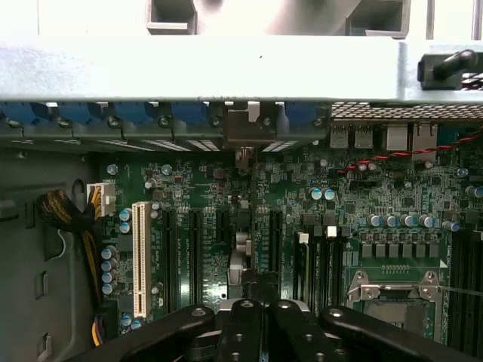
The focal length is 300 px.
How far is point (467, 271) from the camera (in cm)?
23.0
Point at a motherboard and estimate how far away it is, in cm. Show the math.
Location: (205, 230)
Opposite edges: (103, 238), (454, 245)
Span in pixels = √((454 − 103)² + (245 − 238)²) = 351 px
Real span ≈ 27.6 cm
Depth = focal length × real span ÷ span in pixels = 300 × 27.6 ÷ 351 = 23.6 cm
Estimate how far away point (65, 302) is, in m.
0.197
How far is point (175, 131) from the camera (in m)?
0.120
